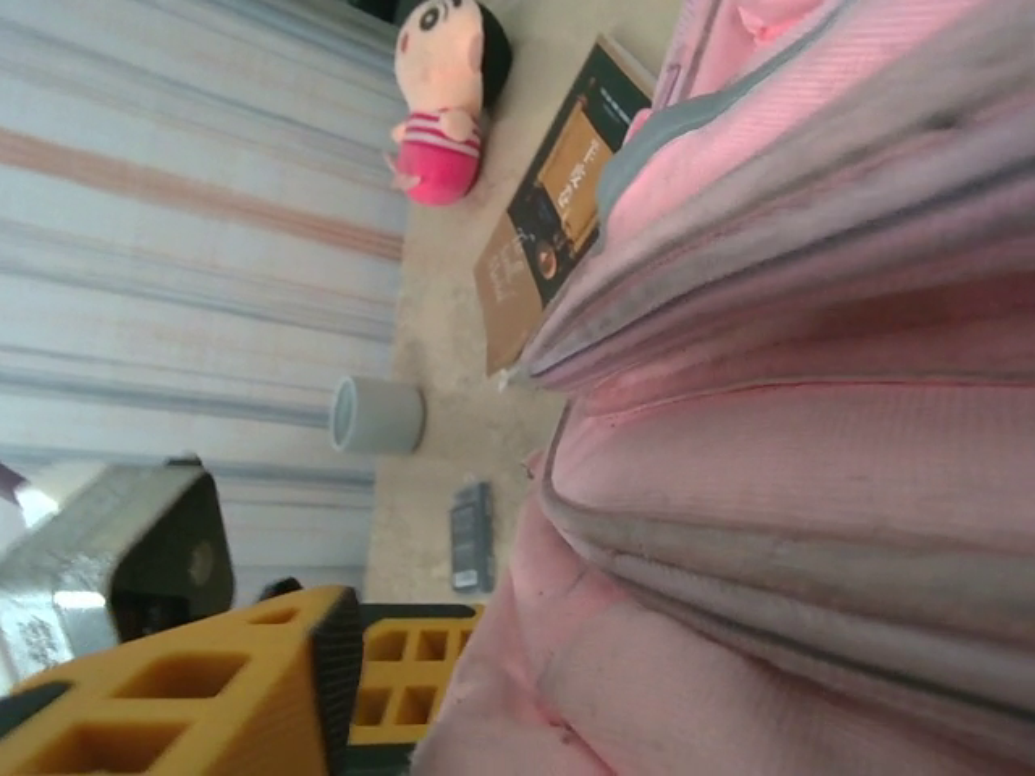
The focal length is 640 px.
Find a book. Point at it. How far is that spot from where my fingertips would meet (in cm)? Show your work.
Where the fingertips would meet: pixel (518, 613), depth ≈ 9.4 cm
Book: pixel (547, 230), depth ≈ 45.6 cm
Forward = object depth − fingertip depth = 45.6 − 9.4 = 36.2 cm
Right of the fingertips ≈ 2.3 cm
Down from the fingertips ≈ -14.4 cm
Straight-line distance = √(forward² + right² + down²) = √(36.2² + 2.3² + (-14.4)²) = 39.0 cm
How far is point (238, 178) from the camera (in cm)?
71.2
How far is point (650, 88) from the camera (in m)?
0.379
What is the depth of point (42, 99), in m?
0.617
